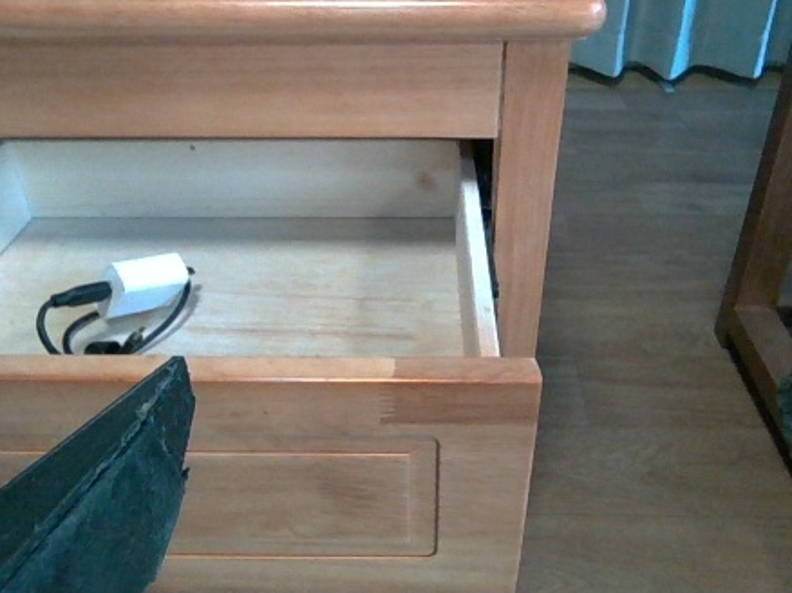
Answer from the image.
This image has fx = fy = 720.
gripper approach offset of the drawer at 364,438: 12.8 centimetres
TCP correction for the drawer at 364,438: 2.9 centimetres to the left, 15.2 centimetres down
